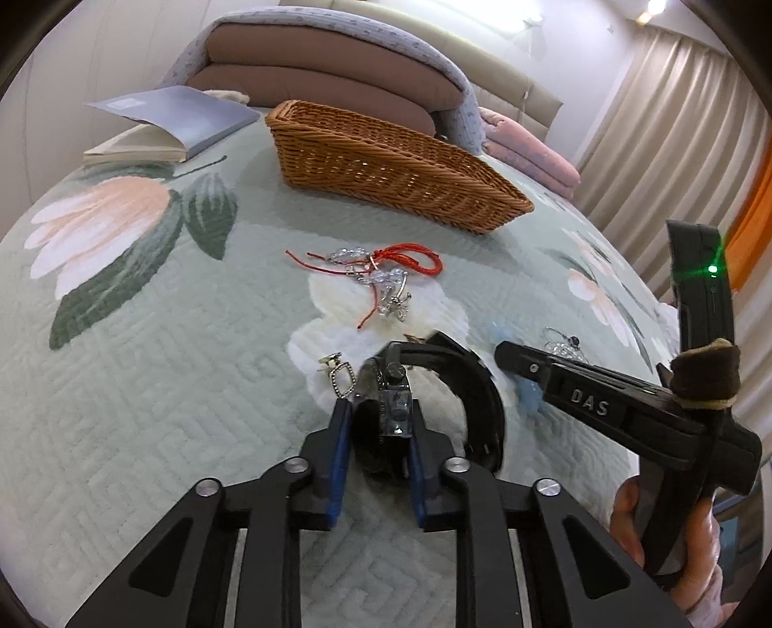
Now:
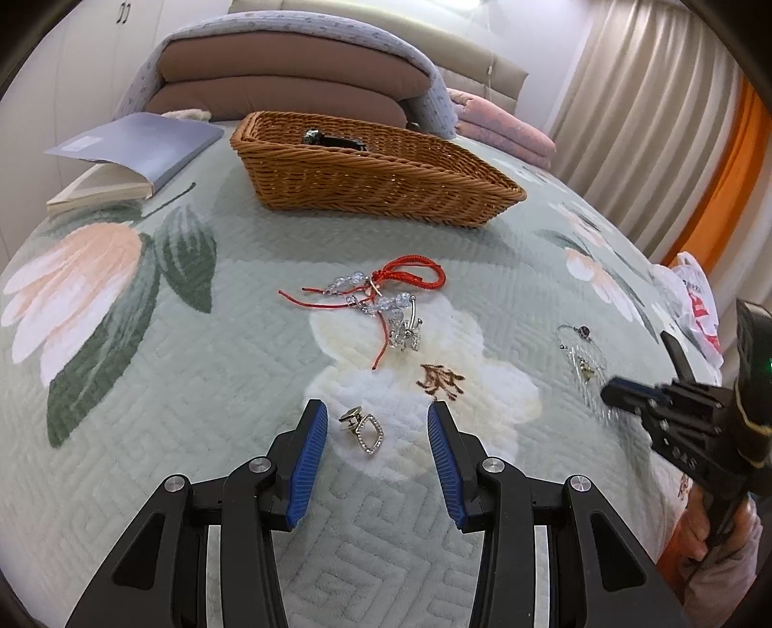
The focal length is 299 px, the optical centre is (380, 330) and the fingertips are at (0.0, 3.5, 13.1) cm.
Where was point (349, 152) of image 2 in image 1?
[369, 142]
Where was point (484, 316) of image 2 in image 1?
[473, 308]
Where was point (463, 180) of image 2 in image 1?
[473, 183]
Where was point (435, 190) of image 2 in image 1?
[446, 190]
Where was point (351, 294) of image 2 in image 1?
[350, 265]
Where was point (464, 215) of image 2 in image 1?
[471, 219]
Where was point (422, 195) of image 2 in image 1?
[433, 193]
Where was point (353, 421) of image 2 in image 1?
[330, 364]
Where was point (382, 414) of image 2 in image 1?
[358, 367]
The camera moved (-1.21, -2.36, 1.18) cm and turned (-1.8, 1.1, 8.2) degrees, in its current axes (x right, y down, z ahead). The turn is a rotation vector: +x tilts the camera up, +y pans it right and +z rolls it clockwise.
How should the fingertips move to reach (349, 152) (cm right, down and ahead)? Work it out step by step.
Same point in image 1: (369, 142)
Lens distortion: too large to triangulate
Depth by eye ≈ 18.6 cm
Right of the camera ≈ -2.2 cm
Down from the camera ≈ -12.8 cm
From the fingertips = (right, down, depth) - fingertips = (-2.2, -12.8, 18.6) - (0.0, 3.5, 13.1) = (-2.2, -16.3, 5.5) cm
If I closed now, would that point be between the fingertips? no
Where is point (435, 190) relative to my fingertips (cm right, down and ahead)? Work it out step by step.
Same point in image 1: (446, 190)
Lens distortion: too large to triangulate
Depth by eye ≈ 23.7 cm
Right of the camera ≈ 4.8 cm
Down from the camera ≈ -12.2 cm
From the fingertips = (right, down, depth) - fingertips = (4.8, -12.2, 23.7) - (0.0, 3.5, 13.1) = (4.8, -15.7, 10.6) cm
If I closed now, would that point be between the fingertips? no
